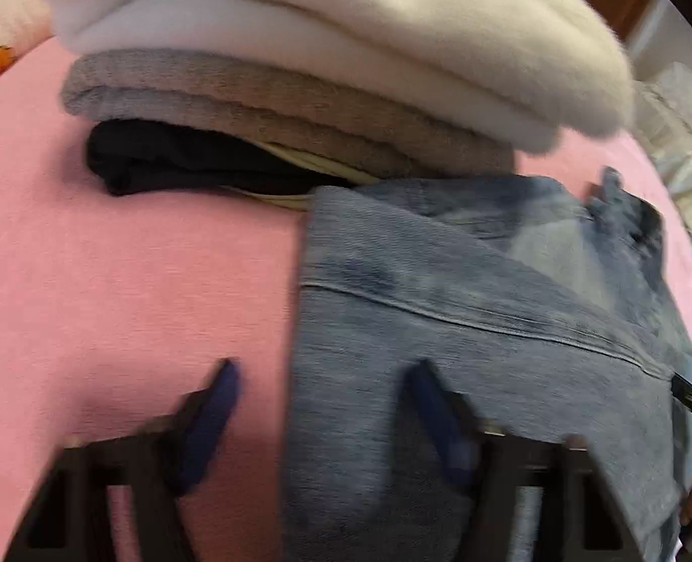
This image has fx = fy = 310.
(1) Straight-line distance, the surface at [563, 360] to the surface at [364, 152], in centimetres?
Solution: 11.9 centimetres
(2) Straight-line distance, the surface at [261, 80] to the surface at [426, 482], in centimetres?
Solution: 14.3 centimetres
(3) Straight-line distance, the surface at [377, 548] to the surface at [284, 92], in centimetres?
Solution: 15.3 centimetres
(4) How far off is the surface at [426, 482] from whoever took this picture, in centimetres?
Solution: 8.2 centimetres
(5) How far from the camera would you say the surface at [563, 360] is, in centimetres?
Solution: 10.5 centimetres
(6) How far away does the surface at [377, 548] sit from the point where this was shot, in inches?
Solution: 2.7 inches
